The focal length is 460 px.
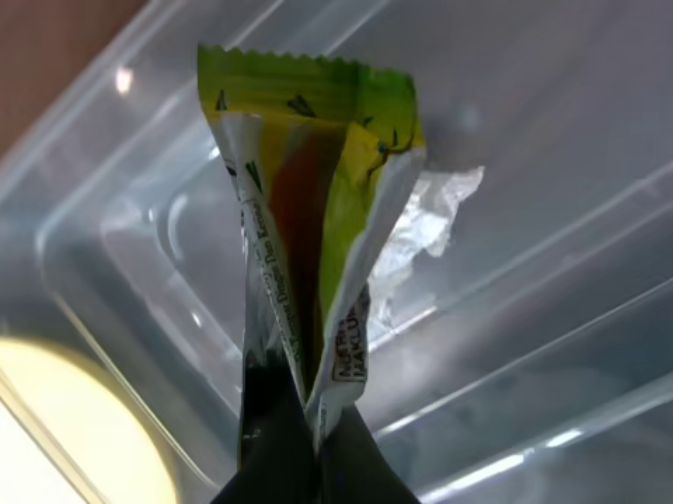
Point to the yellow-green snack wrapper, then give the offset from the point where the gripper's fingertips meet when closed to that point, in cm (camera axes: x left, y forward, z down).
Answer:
[303,223], offset (0.0, -0.3, -4.0)

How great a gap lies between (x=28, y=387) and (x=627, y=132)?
1.036ft

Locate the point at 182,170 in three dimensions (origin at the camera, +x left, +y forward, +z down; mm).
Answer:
(71, 207, -38)

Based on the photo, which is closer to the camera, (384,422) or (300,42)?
(300,42)

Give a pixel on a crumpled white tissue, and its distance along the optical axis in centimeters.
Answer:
(424, 230), 19.6 centimeters

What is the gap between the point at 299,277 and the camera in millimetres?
92

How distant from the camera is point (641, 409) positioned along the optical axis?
20.5 centimetres

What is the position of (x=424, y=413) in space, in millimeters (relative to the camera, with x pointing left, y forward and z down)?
(-41, 219, 77)

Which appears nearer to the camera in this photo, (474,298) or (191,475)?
(474,298)

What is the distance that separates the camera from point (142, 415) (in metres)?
0.23

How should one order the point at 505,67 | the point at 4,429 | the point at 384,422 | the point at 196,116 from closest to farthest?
the point at 505,67 → the point at 196,116 → the point at 384,422 → the point at 4,429

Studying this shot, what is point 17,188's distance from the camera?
8.77 inches

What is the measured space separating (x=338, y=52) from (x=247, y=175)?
0.13 metres

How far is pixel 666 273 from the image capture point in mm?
191

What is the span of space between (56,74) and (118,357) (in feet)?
0.47

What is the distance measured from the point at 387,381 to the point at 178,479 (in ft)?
0.40

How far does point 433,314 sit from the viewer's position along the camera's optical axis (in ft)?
0.68

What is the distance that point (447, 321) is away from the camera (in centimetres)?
20.7

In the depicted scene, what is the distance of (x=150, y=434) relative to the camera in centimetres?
22.7
